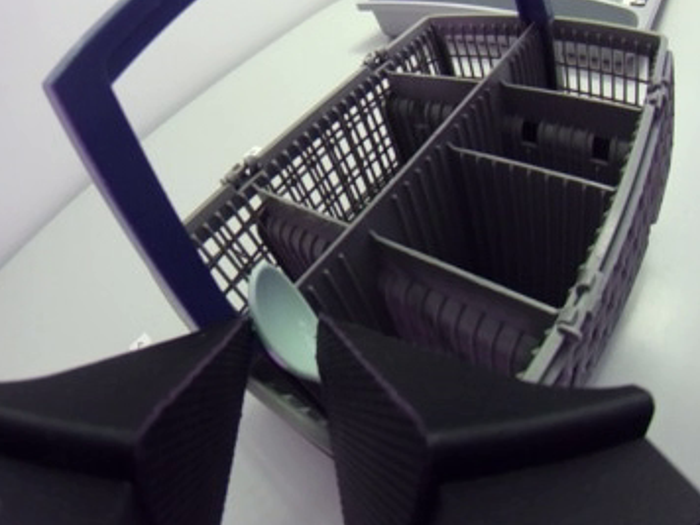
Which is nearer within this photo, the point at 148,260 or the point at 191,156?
the point at 148,260

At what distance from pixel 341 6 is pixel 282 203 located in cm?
67.9

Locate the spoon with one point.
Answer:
[282, 317]

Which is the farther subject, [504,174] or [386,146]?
[386,146]

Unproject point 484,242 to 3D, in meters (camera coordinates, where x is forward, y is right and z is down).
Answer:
(0.189, 0.059, -0.008)

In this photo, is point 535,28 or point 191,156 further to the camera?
point 191,156

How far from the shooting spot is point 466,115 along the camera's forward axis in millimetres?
169

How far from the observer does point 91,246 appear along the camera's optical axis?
441 mm

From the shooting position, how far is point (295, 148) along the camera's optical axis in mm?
203

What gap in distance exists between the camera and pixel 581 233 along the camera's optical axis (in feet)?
0.49

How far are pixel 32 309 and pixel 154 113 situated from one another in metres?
0.37

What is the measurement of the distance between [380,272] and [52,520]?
136mm

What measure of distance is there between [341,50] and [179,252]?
549mm

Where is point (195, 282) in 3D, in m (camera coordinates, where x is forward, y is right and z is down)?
(0.097, -0.035, 0.005)

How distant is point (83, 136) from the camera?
0.07 metres

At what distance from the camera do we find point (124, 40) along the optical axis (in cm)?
6.6

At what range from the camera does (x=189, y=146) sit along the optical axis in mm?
517

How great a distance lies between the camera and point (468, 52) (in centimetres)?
23.6
